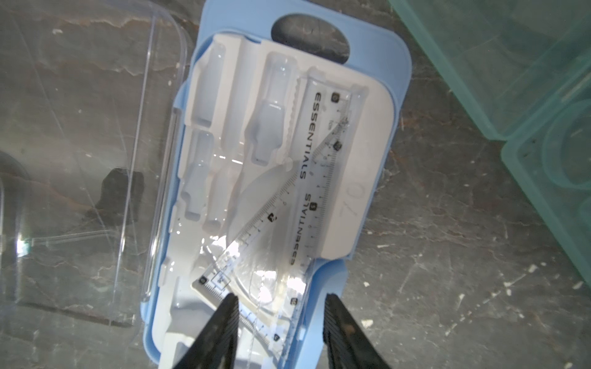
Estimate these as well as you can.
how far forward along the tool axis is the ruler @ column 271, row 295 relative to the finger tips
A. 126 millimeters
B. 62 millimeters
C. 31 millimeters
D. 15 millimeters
D
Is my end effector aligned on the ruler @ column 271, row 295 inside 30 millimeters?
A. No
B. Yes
B
